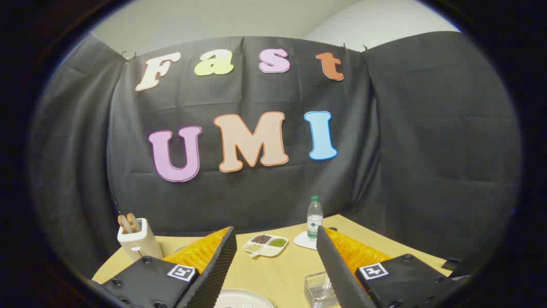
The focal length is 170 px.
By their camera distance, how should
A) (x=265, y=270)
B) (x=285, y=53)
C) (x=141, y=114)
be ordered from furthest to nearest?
1. (x=285, y=53)
2. (x=141, y=114)
3. (x=265, y=270)

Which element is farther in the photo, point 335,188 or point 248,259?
point 335,188

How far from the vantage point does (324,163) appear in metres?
0.894

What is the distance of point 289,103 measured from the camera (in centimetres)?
85.7

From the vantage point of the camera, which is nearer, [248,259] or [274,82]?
[248,259]

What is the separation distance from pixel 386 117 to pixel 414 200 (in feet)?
1.982

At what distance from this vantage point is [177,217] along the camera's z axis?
2.332 feet

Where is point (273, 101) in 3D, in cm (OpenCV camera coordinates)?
(0.0, -31.5, 83.9)

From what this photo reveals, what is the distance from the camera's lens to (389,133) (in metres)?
0.863

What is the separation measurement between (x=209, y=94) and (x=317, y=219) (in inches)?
32.68

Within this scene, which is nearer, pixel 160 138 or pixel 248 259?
pixel 248 259

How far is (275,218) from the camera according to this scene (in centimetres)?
81.8

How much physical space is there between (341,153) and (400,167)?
0.394 meters

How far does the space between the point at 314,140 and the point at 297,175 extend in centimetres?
22.9

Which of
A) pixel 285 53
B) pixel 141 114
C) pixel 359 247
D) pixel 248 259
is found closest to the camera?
pixel 359 247

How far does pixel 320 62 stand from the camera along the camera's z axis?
0.909 m

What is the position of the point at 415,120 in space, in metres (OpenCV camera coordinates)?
(0.790, -0.236, 0.678)

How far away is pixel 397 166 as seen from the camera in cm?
81.0

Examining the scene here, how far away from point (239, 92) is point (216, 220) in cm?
75.0

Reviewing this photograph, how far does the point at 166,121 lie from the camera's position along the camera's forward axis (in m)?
0.725

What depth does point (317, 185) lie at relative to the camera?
874 mm

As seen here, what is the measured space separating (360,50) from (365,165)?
1.088m

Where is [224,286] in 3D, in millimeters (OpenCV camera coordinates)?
(-153, 442, 328)
